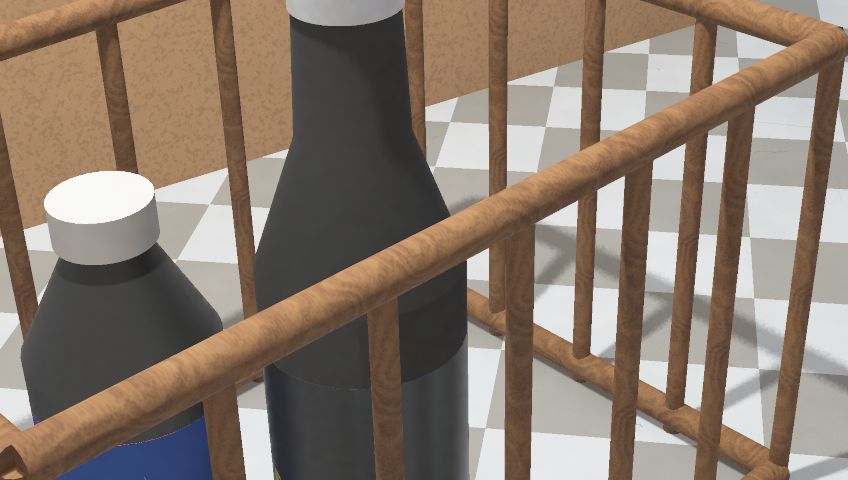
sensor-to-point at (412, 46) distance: 0.57 m
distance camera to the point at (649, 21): 0.87 m
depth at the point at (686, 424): 0.53 m
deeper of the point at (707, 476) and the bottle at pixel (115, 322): the point at (707, 476)
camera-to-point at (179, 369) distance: 0.28 m
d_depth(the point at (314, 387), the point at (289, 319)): 0.09 m
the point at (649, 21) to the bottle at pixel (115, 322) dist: 0.55 m
